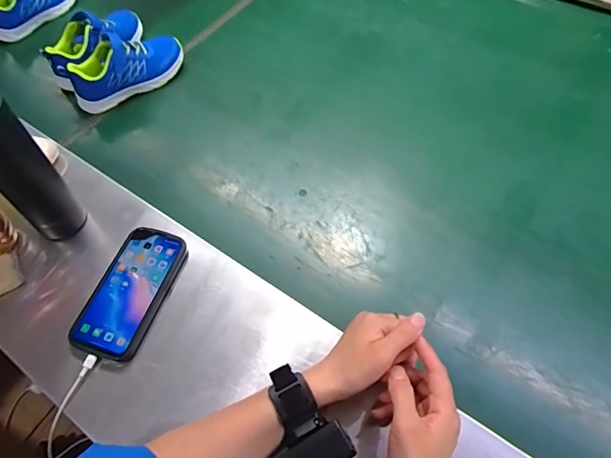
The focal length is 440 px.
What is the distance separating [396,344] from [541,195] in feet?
1.091

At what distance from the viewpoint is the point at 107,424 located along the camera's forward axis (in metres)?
0.434

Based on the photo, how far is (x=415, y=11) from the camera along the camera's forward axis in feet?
2.728

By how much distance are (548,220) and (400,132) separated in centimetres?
23.9

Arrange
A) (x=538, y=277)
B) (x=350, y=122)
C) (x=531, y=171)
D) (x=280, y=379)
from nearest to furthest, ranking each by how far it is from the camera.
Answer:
(x=280, y=379)
(x=538, y=277)
(x=531, y=171)
(x=350, y=122)

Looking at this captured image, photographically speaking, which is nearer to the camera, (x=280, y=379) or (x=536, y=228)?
(x=280, y=379)

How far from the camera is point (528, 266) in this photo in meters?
0.549

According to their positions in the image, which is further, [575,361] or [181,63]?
[181,63]

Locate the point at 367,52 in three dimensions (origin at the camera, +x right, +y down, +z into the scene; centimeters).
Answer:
(10.7, -30.9, 76.8)

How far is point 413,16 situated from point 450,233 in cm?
47.0

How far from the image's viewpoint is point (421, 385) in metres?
0.419

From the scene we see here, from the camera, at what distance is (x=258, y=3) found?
842mm

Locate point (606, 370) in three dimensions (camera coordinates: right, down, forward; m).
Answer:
(0.319, 0.151, 0.484)

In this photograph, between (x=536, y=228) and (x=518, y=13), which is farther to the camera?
(x=518, y=13)

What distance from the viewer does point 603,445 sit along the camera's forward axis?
453 millimetres

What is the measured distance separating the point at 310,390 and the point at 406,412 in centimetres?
8.6

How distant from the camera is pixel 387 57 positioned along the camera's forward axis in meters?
0.762

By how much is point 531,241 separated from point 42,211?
0.609 m

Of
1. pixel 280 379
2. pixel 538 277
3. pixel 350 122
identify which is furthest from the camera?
pixel 350 122

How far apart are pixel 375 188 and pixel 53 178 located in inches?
16.44

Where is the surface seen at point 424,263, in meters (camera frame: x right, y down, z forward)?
(0.148, 0.044, 0.557)

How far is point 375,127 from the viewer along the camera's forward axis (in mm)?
691

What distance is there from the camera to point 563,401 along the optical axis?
1.544ft
